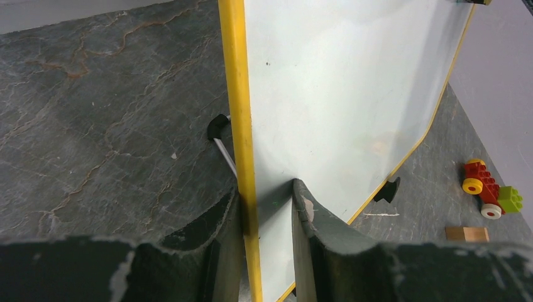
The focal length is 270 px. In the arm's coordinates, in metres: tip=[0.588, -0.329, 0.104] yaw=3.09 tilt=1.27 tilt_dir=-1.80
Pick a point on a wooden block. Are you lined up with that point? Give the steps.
Wooden block: at (457, 233)
Where the gripper would land if lowered vertically: (267, 185)
Gap right in the image ≈ 0.367 m
Gap up in the image ≈ -0.014 m
Image right, in the arm's axes = (cos(yaw), sin(yaw)) = (cos(3.09), sin(3.09)) = (-0.999, 0.052)
Image up, in the arm's axes = (-sin(yaw), cos(yaw)) = (-0.052, -0.999)
Move = gap right × image right + gap up × image up = 0.367 × (-0.999, 0.052) + (-0.014) × (-0.052, -0.999) = (-0.366, 0.033) m
Goal = tip + move = (0.588, -0.329) + (-0.366, 0.033) = (0.222, -0.296) m
Length of the move = √((-0.366)² + 0.033²) = 0.367 m
Lined up (within 0.02 m)? 0.367 ≥ 0.02, so no
